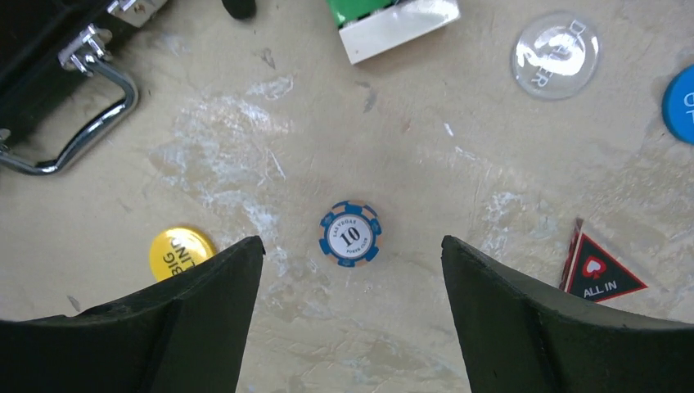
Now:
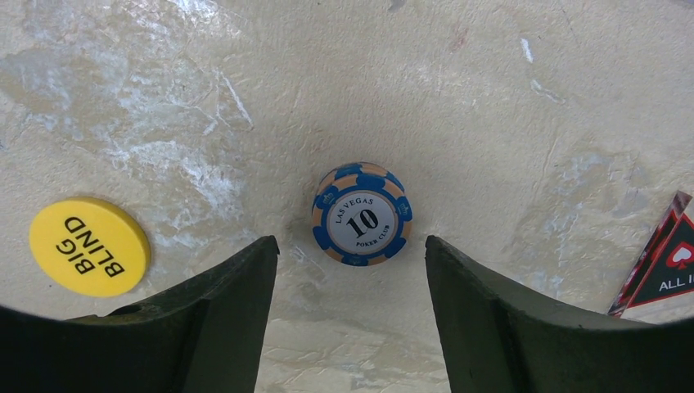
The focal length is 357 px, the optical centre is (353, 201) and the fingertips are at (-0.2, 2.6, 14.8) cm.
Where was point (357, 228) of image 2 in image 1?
[347, 240]
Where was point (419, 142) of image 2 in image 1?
[388, 187]
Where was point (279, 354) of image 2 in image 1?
[298, 349]
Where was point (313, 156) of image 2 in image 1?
[322, 198]
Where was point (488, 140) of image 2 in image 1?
[433, 185]
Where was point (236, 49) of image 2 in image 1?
[278, 136]
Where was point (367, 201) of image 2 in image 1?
[352, 222]
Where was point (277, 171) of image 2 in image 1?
[300, 208]
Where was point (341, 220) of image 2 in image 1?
[336, 234]
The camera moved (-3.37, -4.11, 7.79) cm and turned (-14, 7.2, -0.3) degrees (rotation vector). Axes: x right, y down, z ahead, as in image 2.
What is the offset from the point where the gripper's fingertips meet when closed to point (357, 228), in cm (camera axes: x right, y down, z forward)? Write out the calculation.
Same point in image 1: (347, 240)
Lens distortion: small
Corrected for the turn = (347, 240) rotated by (14, -7.2, 0.3) degrees = (301, 152)
Disparity in y = 152 - 228 = -76 px
Pixels from centre = 152 - 201 = -49 px
Depth = (focal length * move down - pixels from centre * move ahead) / disparity = (357 * (-4.11) - (-49) * 7.79) / (-76) = (-1467.27 - (-381.71)) / (-76) = -1085.56 / (-76) = 14.3 cm
Right of the camera = (x - centre x) * depth / focal length = (357 - 353) * 14.3 / 357 = 0.2 cm
Down from the camera = (y - centre y) * depth / focal length = (228 - 201) * 14.3 / 357 = 1.1 cm
Offset = (right, down, depth) - fingertips = (0.2, 1.1, 14.3) - (-0.2, 2.6, 14.8) = (0.4, -1.5, -0.5) cm
Between the fingers? maybe
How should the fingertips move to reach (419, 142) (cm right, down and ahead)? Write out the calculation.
Same point in image 1: (388, 187)
Lens distortion: small
Corrected for the turn = (388, 187) rotated by (14, -7.2, 0.3) degrees = (344, 97)
Disparity in x = 344 - 419 = -75 px
Pixels from centre = 344 - 353 = -9 px
Depth = (focal length * move right - pixels from centre * move ahead) / disparity = (357 * (-3.37) - (-9) * 7.79) / (-75) = (-1203.09 - (-70.11)) / (-75) = -1132.98 / (-75) = 15.1 cm
Right of the camera = (x - centre x) * depth / focal length = (419 - 353) * 15.1 / 357 = 2.8 cm
Down from the camera = (y - centre y) * depth / focal length = (142 - 201) * 15.1 / 357 = -2.5 cm
Offset = (right, down, depth) - fingertips = (2.8, -2.5, 15.1) - (-0.2, 2.6, 14.8) = (3.0, -5.1, 0.3) cm
Between the fingers? no
